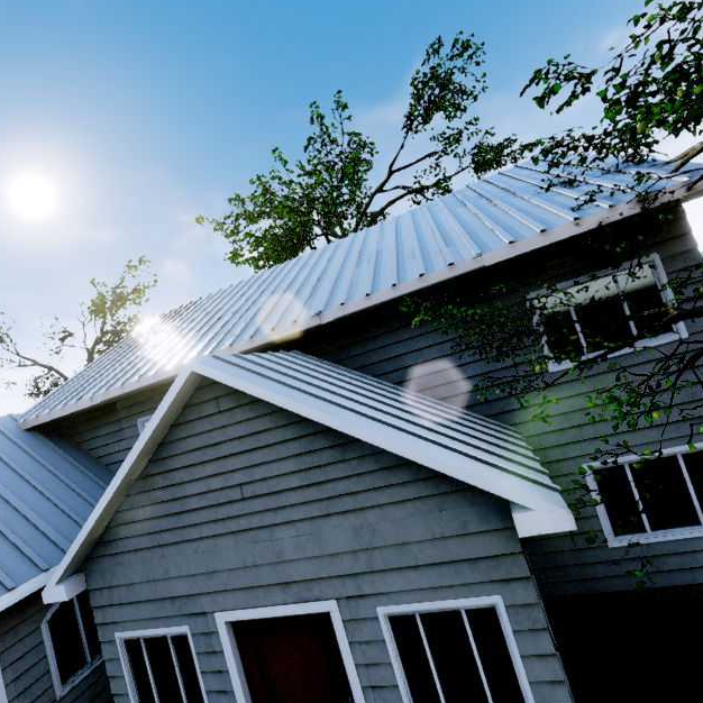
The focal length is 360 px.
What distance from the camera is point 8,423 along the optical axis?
899cm

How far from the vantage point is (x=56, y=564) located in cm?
643

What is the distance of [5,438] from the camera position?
8522mm

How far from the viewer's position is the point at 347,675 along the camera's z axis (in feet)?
13.9

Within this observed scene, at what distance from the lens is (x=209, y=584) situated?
4.65 metres

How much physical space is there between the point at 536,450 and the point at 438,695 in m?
3.83

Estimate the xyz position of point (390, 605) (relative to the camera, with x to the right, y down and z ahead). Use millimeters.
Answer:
(422, 2794, 3978)

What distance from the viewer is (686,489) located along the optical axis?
573 centimetres

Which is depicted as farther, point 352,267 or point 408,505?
point 352,267

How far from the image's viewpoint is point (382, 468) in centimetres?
400

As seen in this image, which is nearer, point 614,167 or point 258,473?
point 258,473

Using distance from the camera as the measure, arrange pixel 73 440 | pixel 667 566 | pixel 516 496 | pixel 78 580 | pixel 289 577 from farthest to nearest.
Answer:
1. pixel 73 440
2. pixel 667 566
3. pixel 78 580
4. pixel 289 577
5. pixel 516 496

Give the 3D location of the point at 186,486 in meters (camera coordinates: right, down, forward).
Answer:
(-2.18, 1.79, 4.74)

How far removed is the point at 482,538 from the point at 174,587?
4075mm

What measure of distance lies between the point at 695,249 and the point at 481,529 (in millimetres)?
5543

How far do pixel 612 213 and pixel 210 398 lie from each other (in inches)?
248

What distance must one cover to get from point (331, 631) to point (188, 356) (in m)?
5.87

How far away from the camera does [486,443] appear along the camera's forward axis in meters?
4.68

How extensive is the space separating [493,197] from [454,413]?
5.88 metres

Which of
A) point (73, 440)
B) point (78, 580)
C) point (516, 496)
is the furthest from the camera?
point (73, 440)

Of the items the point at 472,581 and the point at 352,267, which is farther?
the point at 352,267

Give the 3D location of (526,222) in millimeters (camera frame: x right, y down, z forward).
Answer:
(2990, -2212, 6184)

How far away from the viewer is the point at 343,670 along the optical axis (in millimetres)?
4245
